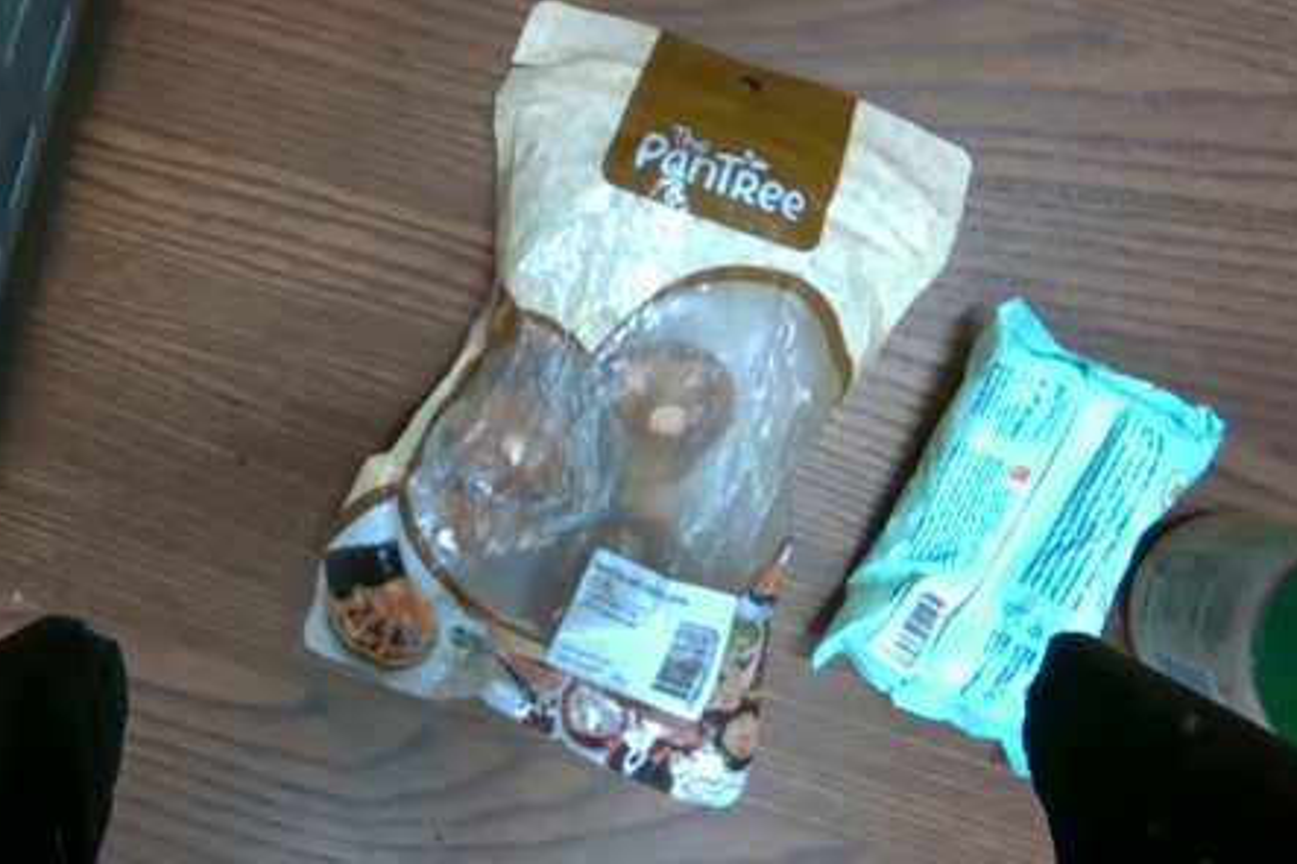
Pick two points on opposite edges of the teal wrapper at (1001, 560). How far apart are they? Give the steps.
Physical size ~ 12.1 cm
Opposite edges: (914, 710), (1113, 369)
Size in the image = sqrt((1113 - 914)**2 + (710 - 369)**2) = 395 px
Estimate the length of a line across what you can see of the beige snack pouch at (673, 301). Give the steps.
Physical size ~ 21.7 cm
Opposite edges: (512, 720), (762, 72)
Size in the image = sqrt((762 - 512)**2 + (720 - 72)**2) = 695 px
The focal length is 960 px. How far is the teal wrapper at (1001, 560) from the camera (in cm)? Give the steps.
Depth = focal length * physical size / size in the image = 960 * 12.1 / 395 = 29.4 cm
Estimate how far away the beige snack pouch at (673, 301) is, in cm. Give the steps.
Depth = focal length * physical size / size in the image = 960 * 21.7 / 695 = 30.0 cm
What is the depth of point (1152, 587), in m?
0.29
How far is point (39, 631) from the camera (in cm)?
8.8
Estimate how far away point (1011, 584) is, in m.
0.29
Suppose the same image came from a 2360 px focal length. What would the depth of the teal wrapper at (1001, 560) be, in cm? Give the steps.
Depth = focal length * physical size / size in the image = 2360 * 12.1 / 395 = 72.3 cm
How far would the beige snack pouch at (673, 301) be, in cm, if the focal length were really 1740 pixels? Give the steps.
Depth = focal length * physical size / size in the image = 1740 * 21.7 / 695 = 54.3 cm
